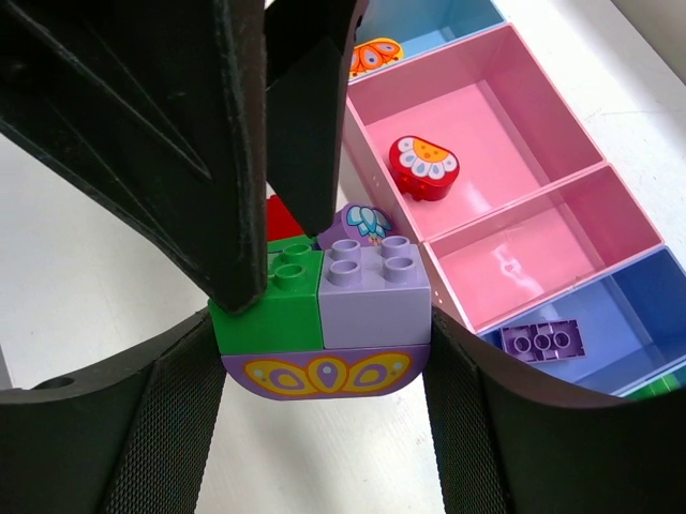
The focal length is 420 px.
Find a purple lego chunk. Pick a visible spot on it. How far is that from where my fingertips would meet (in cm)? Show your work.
Where the fingertips would meet: pixel (325, 310), depth: about 14.9 cm
Purple lego chunk: pixel (555, 339), depth: about 34.4 cm
Ahead = object depth - fingertip depth = 34.4 - 14.9 = 19.5 cm
Right of the fingertips: about 18.2 cm
Down from the fingertips: about 4.7 cm
Total distance = sqrt(ahead^2 + right^2 + down^2) = sqrt(19.5^2 + 18.2^2 + 4.7^2) = 27.1 cm
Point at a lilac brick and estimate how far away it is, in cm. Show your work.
Location: (375, 289)
Edges: (318, 295), (429, 289)
Apparent size = sqrt((429 - 318)^2 + (295 - 289)^2) = 111 px
Actual size: about 3.1 cm
Distance = focal length * actual size / apparent size = 420 * 3.1 / 111 = 11.7 cm
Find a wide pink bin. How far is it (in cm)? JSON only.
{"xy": [477, 96], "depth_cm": 42.1}
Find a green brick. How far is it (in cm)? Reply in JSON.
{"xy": [284, 323], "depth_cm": 12.0}
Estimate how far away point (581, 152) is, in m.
0.344
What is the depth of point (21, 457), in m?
0.055
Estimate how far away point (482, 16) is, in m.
0.386
